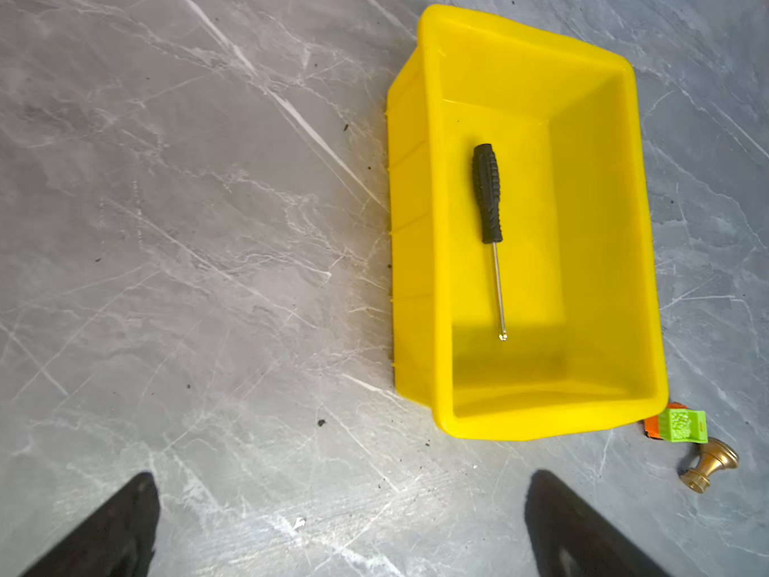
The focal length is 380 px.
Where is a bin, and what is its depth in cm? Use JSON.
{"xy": [514, 87], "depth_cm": 29.7}
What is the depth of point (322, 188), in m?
0.28
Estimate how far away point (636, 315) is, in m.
0.27
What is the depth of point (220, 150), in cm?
25.7
